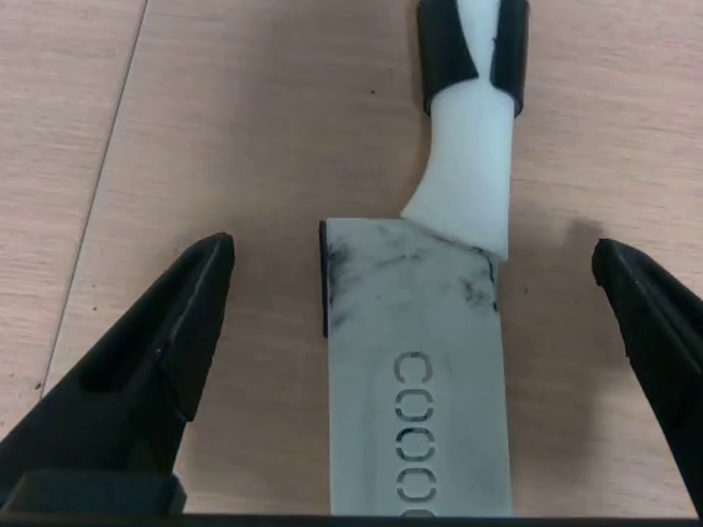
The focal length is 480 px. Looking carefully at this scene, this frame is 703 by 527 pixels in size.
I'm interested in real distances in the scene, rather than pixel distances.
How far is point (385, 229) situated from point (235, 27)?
0.274 ft

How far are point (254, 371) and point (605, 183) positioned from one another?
11.5 cm

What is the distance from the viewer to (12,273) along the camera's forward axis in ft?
0.466

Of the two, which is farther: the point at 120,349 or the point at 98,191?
the point at 98,191

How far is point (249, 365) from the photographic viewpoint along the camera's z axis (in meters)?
0.134

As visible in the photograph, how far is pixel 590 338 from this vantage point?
12.9 cm

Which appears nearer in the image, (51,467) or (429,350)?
(51,467)

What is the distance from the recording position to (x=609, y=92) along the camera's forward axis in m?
0.141

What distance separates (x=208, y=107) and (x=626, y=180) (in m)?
0.127

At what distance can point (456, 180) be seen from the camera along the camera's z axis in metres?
0.127

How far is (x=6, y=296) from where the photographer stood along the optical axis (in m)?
0.141

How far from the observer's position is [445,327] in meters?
0.119

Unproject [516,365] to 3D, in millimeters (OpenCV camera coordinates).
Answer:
(46, 28, 129)

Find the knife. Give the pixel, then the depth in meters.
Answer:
[419, 352], 0.117 meters

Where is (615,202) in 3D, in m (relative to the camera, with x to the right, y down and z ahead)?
(0.078, -0.018, 0.136)

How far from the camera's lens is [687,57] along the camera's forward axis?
0.467 feet

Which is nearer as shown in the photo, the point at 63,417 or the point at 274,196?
the point at 63,417

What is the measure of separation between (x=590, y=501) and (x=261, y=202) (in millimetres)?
123
